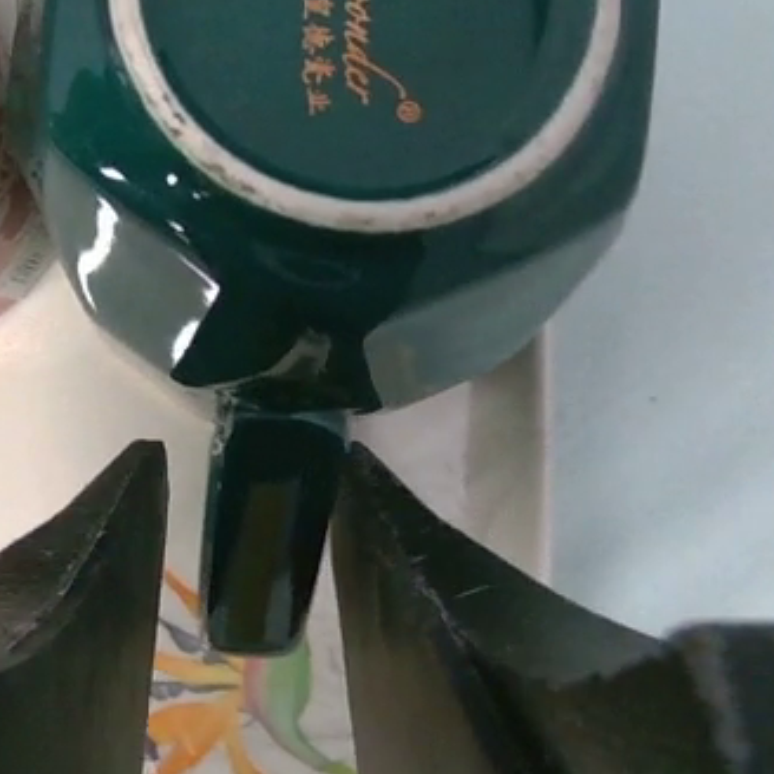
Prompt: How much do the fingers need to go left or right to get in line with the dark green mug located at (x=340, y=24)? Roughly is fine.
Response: Right 1 cm.

